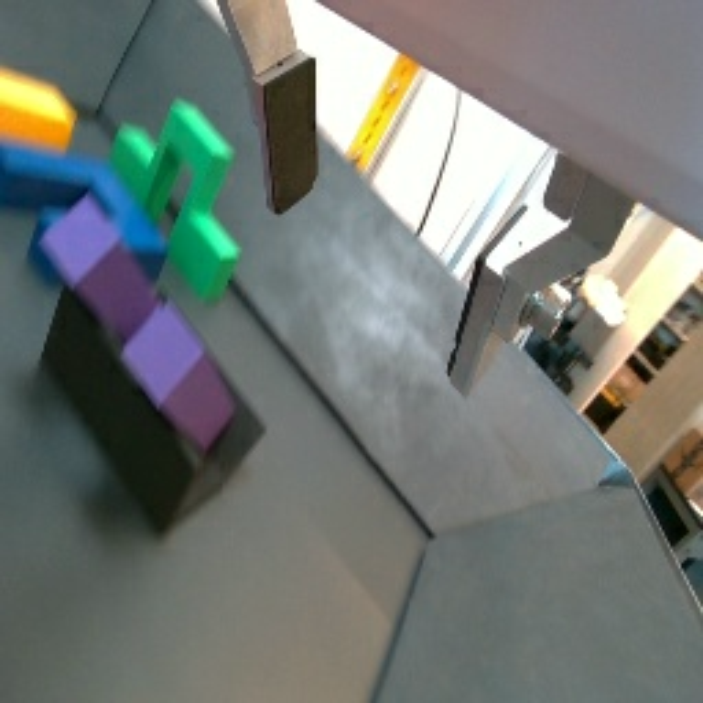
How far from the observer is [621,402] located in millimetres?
4519

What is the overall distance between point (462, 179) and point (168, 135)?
1.234ft

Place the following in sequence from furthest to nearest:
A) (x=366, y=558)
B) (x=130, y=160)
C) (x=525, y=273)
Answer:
(x=130, y=160)
(x=366, y=558)
(x=525, y=273)

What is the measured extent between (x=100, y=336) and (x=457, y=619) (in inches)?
11.35

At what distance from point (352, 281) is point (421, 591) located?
26.6 centimetres

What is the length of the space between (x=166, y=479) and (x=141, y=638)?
0.202 ft

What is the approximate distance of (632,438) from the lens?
9.703 feet

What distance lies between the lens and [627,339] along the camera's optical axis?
4178 millimetres

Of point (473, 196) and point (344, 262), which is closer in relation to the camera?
point (344, 262)

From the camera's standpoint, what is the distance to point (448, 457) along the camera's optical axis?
46.1 cm

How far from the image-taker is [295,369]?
1.543ft

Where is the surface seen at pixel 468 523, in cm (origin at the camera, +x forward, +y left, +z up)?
(44.3, -12.9, -13.1)

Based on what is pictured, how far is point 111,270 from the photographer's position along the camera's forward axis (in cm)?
24.0

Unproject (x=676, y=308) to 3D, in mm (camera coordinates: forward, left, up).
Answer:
(4451, -3490, 358)

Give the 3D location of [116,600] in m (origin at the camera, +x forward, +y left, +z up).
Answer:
(0.217, 0.115, -0.094)

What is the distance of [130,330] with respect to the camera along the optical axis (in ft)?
0.93

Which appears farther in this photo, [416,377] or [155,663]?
[416,377]

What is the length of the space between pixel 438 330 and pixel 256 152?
11.07 inches

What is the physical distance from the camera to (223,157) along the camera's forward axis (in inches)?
16.54

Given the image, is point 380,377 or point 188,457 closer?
point 188,457

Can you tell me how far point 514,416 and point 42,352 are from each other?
1.459 ft

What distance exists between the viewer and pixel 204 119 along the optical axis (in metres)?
0.55

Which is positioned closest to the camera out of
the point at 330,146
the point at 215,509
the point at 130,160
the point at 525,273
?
the point at 525,273
